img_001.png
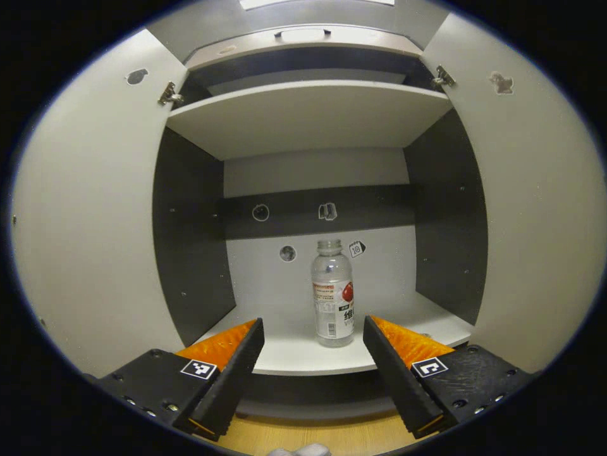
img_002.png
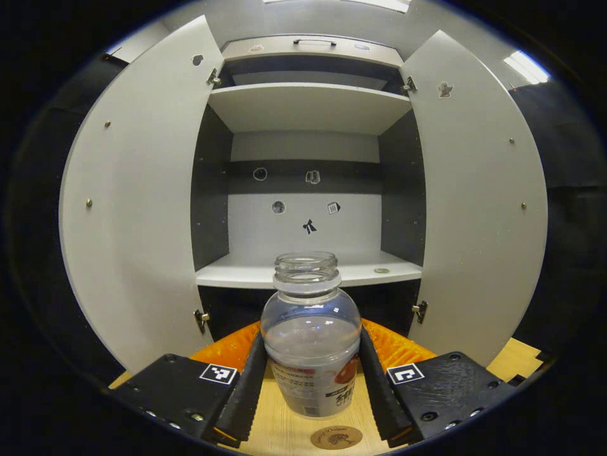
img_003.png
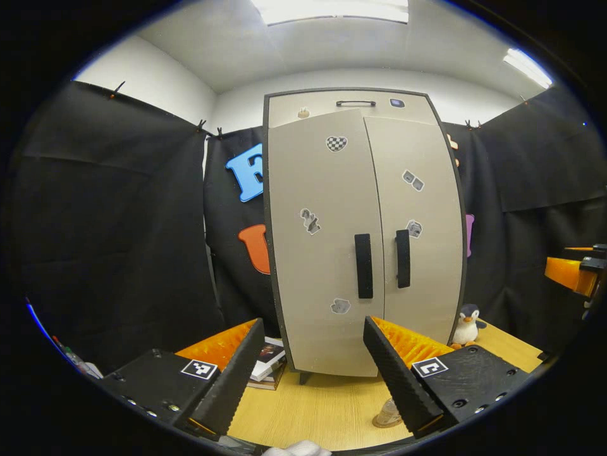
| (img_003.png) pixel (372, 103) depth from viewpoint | 45cm |
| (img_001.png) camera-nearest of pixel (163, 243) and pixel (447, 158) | pixel (163, 243) |
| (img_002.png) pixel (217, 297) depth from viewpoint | 43cm |
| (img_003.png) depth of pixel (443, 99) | 111cm |
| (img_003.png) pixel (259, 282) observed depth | 105cm |
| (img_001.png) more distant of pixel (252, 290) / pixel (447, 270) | pixel (252, 290) |
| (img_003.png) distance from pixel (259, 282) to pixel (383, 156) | 93cm |
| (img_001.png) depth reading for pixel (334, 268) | 27cm |
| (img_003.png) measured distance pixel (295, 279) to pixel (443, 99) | 204cm |
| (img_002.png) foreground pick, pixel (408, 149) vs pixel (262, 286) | pixel (262, 286) |
